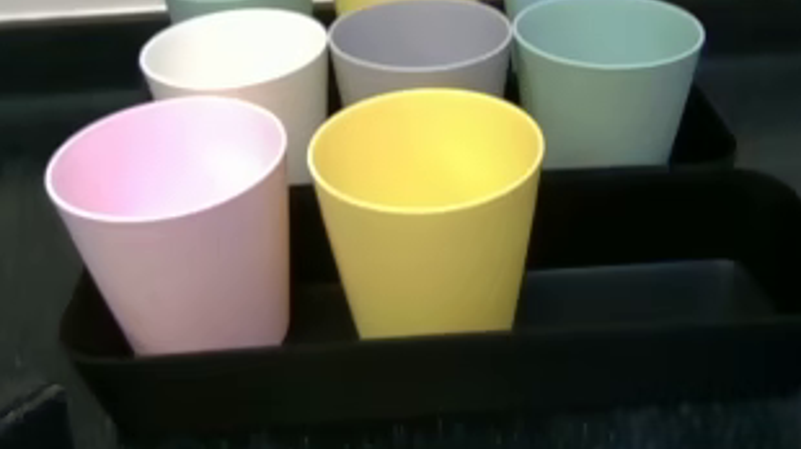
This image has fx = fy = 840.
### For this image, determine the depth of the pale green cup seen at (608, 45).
371 mm from the camera.

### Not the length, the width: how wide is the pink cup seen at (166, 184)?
Approximately 66 mm.

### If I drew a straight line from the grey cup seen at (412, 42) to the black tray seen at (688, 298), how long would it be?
Somewhere around 162 mm.

